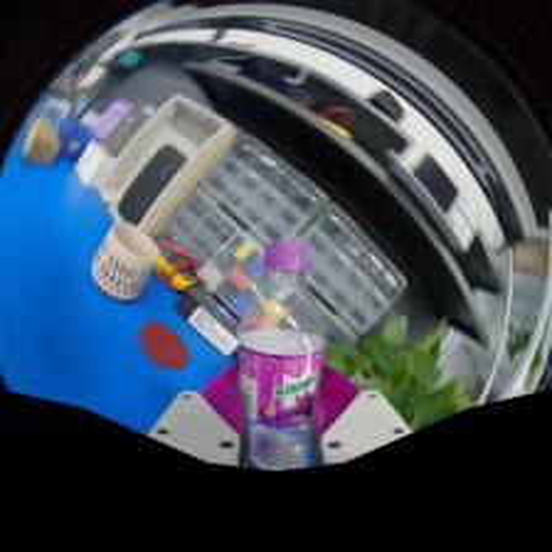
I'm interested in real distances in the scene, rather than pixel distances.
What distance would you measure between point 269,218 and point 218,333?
276 mm

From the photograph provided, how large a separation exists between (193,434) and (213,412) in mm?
19

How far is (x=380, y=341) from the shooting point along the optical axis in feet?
1.07

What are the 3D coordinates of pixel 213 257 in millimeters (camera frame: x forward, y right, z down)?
(439, -133, -37)

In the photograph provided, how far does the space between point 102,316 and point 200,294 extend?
0.674 feet

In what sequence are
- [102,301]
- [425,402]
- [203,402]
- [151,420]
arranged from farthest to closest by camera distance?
[102,301] → [425,402] → [151,420] → [203,402]

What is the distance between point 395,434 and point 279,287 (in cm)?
9.5

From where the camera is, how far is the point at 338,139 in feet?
1.06

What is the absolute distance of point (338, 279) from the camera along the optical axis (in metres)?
0.48

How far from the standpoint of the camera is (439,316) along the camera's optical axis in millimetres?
614

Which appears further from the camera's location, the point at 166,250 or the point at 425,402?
the point at 166,250

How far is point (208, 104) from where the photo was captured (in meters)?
0.61

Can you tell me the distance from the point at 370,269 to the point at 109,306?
0.52 m

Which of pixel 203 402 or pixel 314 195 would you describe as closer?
pixel 203 402

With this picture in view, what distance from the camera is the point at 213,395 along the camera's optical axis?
0.10 meters

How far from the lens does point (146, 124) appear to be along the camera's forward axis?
38.3 cm

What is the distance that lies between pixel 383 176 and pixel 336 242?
190 mm

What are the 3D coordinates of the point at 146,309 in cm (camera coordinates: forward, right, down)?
(31.0, -21.7, 5.7)

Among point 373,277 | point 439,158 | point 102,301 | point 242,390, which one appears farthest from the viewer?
point 439,158

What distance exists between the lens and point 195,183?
0.47 m

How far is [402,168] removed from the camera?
28.6 cm

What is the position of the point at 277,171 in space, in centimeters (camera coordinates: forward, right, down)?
(46.5, 0.1, -24.4)

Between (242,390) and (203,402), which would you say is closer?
(203,402)
